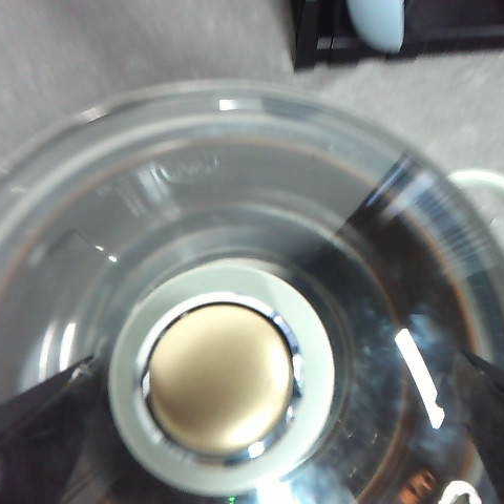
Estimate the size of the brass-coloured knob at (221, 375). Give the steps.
Actual size ≈ 4.0 cm
Edge pixels: (221, 303), (221, 455)
Apparent size = 455 - 303 = 152 px
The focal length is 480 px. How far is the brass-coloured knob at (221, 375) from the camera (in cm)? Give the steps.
Distance = focal length · actual size / apparent size = 480 · 4.0 / 152 = 12.6 cm
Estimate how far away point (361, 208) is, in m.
0.243
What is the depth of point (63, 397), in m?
0.094
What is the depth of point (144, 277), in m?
0.272
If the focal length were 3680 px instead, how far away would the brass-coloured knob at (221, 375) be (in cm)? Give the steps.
Distance = focal length · actual size / apparent size = 3680 · 4.0 / 152 = 96.8 cm
